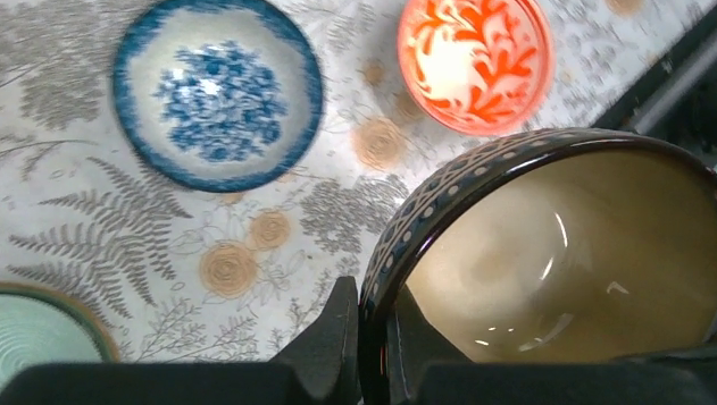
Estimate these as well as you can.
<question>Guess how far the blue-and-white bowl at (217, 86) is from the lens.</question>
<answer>around 334 millimetres</answer>
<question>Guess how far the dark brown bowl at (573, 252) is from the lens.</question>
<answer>around 164 millimetres</answer>
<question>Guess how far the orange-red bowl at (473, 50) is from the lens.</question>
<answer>around 379 millimetres</answer>
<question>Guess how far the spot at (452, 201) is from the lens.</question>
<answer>around 109 millimetres</answer>
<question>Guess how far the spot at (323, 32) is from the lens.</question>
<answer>around 374 millimetres</answer>
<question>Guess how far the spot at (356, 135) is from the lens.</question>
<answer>around 377 millimetres</answer>
